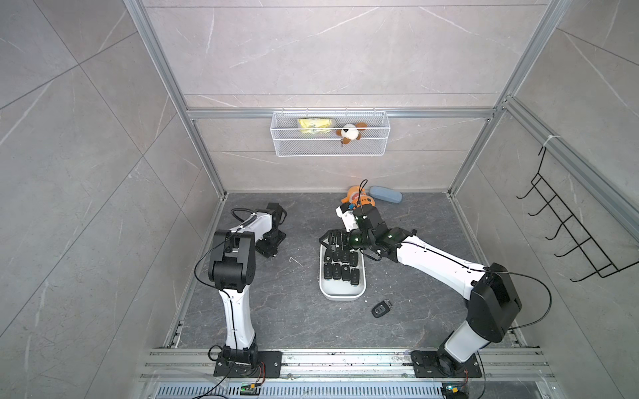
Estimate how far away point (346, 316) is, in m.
0.846
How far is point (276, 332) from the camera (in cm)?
81.1
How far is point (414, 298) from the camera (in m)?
0.886
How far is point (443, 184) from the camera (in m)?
1.248
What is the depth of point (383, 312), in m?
0.845
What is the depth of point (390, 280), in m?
0.937
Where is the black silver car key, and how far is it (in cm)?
(379, 309), 84.6 cm
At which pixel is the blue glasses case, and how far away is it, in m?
(385, 194), 1.179 m
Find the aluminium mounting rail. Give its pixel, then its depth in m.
(498, 363), 0.762 m
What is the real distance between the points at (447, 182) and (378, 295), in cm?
71.5
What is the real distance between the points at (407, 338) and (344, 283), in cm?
27.2
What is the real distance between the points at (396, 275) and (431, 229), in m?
0.292
